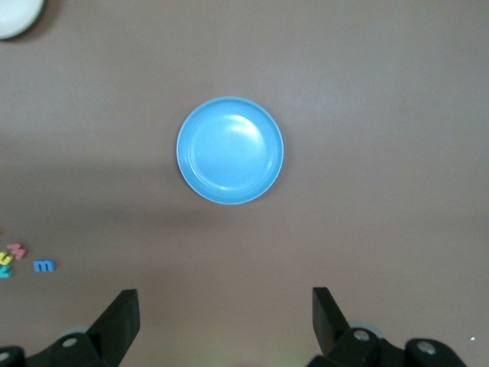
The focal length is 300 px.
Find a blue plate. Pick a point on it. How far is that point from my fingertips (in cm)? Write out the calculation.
Where the fingertips would meet: at (226, 292), depth ≈ 16.4 cm
Blue plate: at (230, 143), depth ≈ 56.1 cm
Ahead = object depth - fingertip depth = 56.1 - 16.4 = 39.7 cm
Right of the fingertips ≈ -1.9 cm
Down from the fingertips ≈ -13.8 cm
Straight-line distance = √(ahead² + right² + down²) = √(39.7² + (-1.9)² + (-13.8)²) = 42.1 cm
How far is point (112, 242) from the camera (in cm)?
60.5
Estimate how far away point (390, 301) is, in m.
0.63
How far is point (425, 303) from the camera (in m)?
0.63
